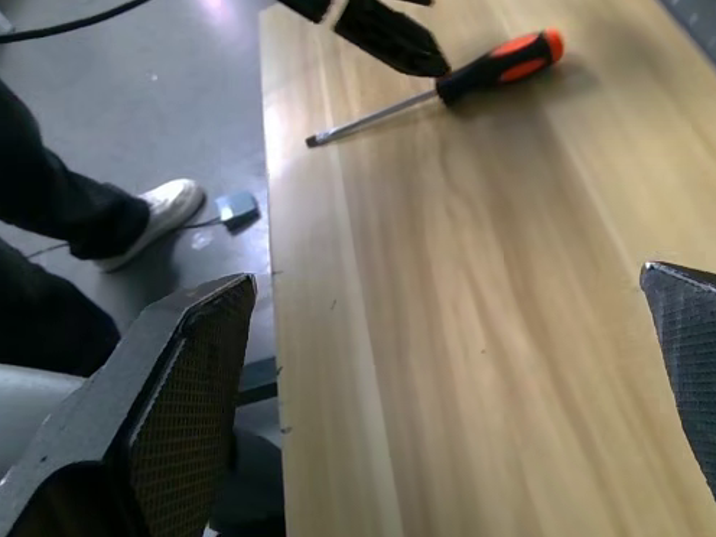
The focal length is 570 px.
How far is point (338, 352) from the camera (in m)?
0.299
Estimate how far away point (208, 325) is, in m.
0.081
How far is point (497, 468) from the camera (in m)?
0.248
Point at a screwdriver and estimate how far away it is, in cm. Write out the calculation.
Pixel: (523, 57)
Opposite edges: (307, 144), (561, 42)
Size in the image = sqrt((561 - 307)^2 + (144 - 42)^2) = 274 px
Real size ≈ 18.0 cm
Distance = focal length * real size / size in the image = 570 * 18.0 / 274 = 37.4 cm
